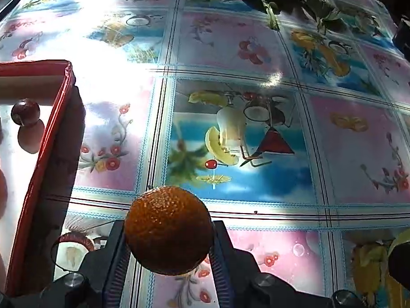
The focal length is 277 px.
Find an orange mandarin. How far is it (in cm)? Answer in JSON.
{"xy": [168, 231], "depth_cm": 10.0}
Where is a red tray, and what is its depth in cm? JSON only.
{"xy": [37, 176], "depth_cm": 18.2}
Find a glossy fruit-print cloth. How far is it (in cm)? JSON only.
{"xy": [261, 131], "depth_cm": 23.8}
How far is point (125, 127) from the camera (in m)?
0.240
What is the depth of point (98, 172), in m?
0.216
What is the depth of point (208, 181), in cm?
21.3
